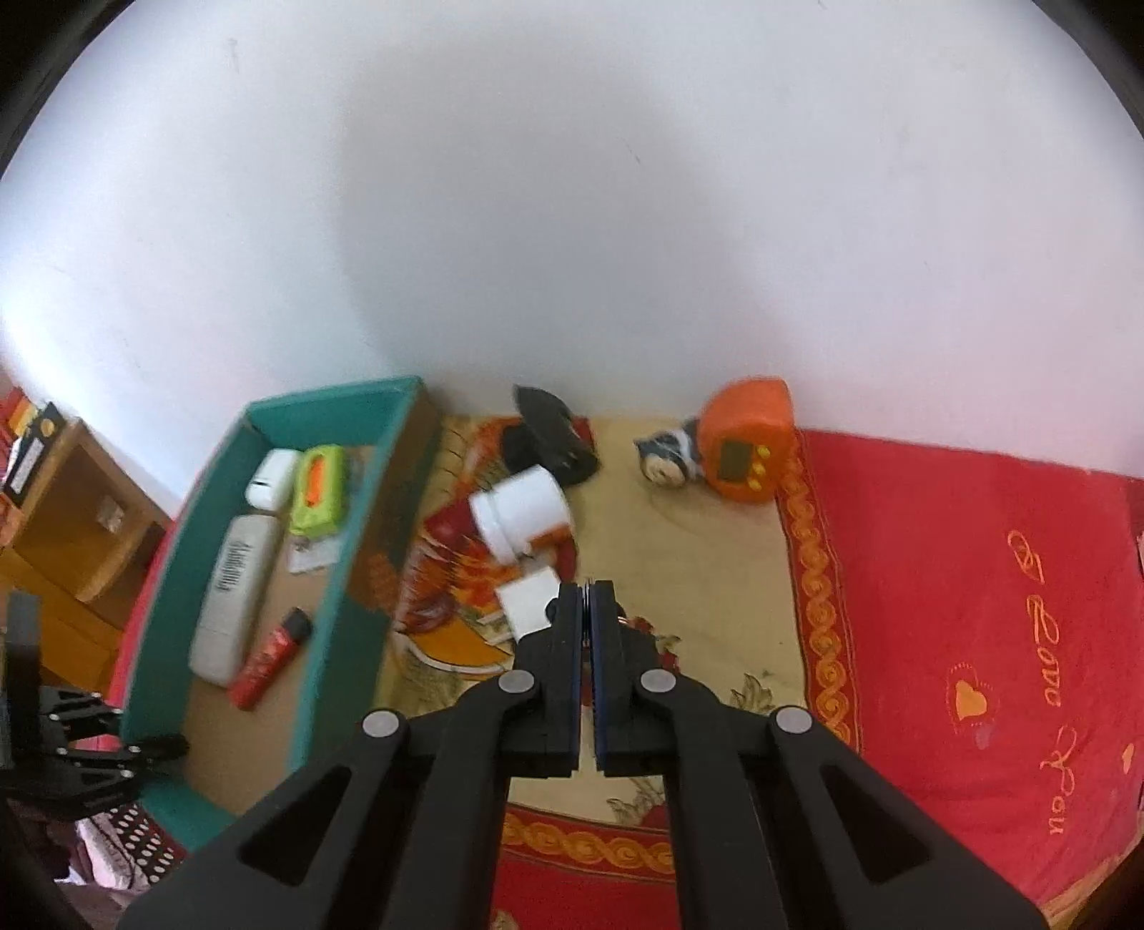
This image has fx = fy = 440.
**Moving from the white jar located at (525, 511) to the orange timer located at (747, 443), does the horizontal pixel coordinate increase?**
yes

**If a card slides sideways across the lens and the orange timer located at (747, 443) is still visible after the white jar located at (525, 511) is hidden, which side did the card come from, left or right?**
left

